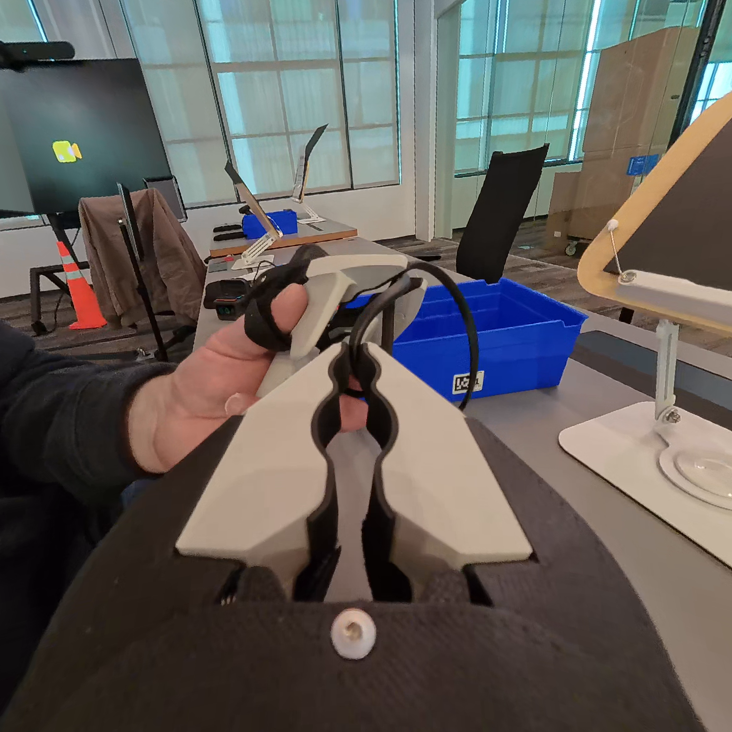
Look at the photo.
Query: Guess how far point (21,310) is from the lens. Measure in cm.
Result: 372.7 cm.
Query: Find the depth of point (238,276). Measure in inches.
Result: 54.3 in.
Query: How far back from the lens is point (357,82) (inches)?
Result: 185.7 in.
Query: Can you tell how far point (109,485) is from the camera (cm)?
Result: 29.6 cm.
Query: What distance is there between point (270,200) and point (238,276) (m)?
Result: 3.993 m.
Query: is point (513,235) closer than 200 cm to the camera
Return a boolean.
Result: True
